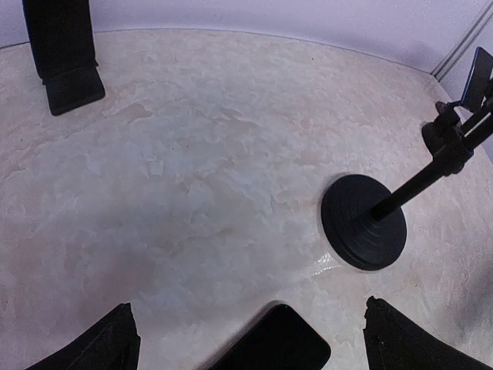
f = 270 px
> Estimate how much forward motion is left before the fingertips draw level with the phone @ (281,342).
57 mm.
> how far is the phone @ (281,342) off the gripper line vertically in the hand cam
About 113 mm down.
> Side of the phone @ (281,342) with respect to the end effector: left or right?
Looks like right.
